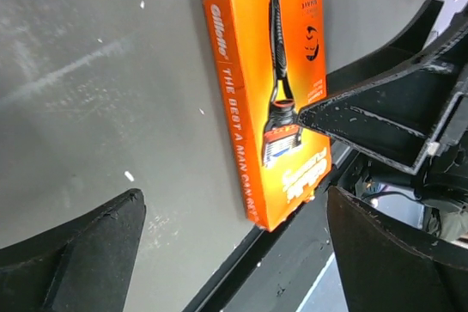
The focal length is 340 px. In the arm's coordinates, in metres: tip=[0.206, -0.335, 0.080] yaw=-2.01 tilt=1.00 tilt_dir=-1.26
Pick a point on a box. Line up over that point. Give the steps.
Box: at (264, 21)
Where the gripper would land: (147, 167)
Gap right in the image ≈ 0.073 m
Gap up in the image ≈ 0.082 m
Image right, in the arm's axes = (cos(yaw), sin(yaw)) = (cos(-2.01), sin(-2.01)) = (-0.425, -0.905)
Image up, in the arm's axes = (-sin(yaw), cos(yaw)) = (0.905, -0.425)
Move = gap right × image right + gap up × image up = 0.073 × (-0.425, -0.905) + 0.082 × (0.905, -0.425) = (0.043, -0.101) m
New position = tip + move = (0.206, -0.335) + (0.043, -0.101) = (0.249, -0.436) m
Length of the move = √(0.043² + (-0.101)²) = 0.110 m
Lined up before moving (within 0.02 m)? 0.110 ≥ 0.02, so no
